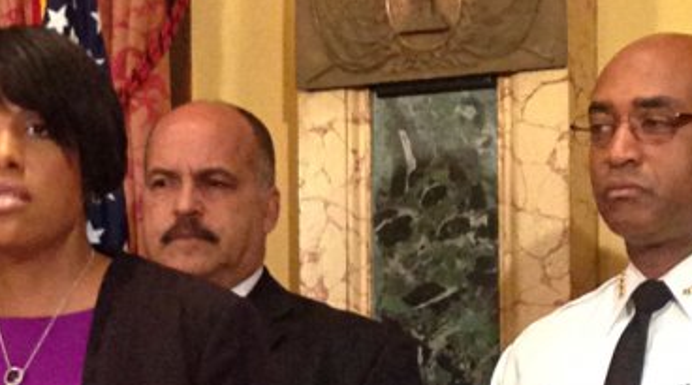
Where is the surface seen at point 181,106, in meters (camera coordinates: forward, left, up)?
(4.33, 0.36, 0.19)

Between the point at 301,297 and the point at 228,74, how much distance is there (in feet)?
3.17

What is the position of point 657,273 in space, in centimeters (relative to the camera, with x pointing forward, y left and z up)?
(351, -54, -14)

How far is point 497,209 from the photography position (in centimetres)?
433

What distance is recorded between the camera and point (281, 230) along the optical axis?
4722mm

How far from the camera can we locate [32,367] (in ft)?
8.34

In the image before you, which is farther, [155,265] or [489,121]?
[489,121]

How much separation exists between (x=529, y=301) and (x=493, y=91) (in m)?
0.47

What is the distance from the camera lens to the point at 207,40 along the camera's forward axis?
485cm

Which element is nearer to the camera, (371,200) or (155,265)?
(155,265)

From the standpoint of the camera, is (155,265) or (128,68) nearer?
(155,265)

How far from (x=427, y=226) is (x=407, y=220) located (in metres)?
0.05

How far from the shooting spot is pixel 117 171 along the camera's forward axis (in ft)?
8.73

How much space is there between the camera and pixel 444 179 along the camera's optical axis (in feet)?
14.4

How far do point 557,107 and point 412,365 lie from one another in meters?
0.71

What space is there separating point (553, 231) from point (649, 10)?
0.55 metres

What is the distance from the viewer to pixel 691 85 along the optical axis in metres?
3.53

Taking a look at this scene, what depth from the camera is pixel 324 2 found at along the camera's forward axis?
4.52 metres

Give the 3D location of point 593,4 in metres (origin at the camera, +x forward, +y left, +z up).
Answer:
(4.41, -0.54, 0.41)

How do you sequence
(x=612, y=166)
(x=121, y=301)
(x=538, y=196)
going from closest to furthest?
(x=121, y=301), (x=612, y=166), (x=538, y=196)

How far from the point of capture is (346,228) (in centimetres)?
445

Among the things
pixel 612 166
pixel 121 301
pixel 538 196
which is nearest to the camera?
pixel 121 301

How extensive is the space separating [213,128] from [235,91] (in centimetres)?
73
